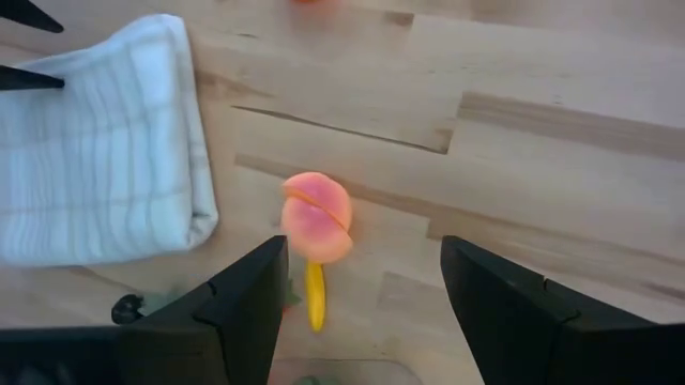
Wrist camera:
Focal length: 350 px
**Question:** Before I pick it up, is the pink peach at (317, 217) wider than 0.09 meters? Answer yes or no.
**Answer:** No.

**Question:** Give me the depth of the pink peach at (317, 217). In metres, please. No need to be exact. Leave out the unit.
**Answer:** 0.22

